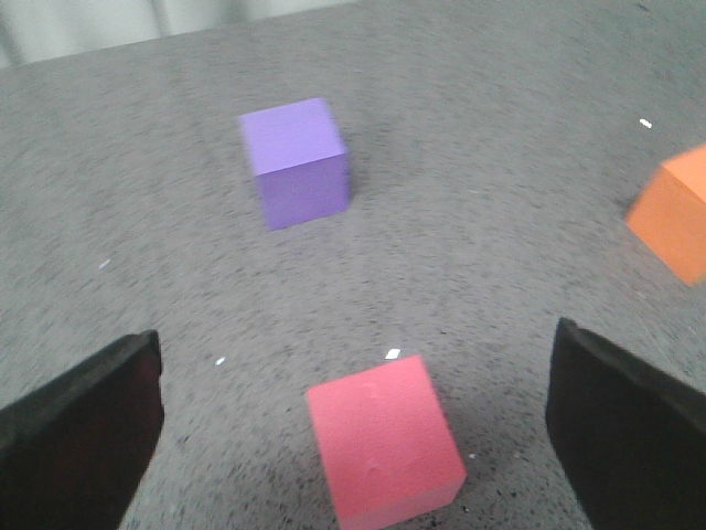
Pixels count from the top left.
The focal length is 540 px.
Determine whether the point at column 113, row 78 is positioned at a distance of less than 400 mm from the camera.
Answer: nope
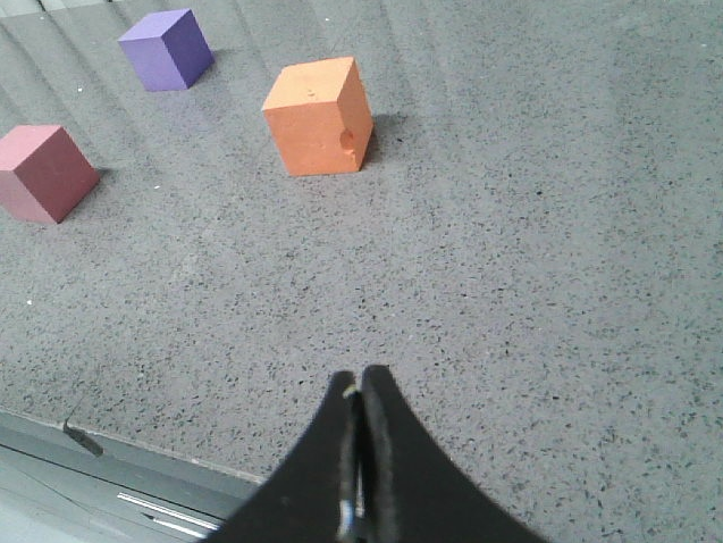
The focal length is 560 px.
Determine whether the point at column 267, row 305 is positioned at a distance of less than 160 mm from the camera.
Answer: nope
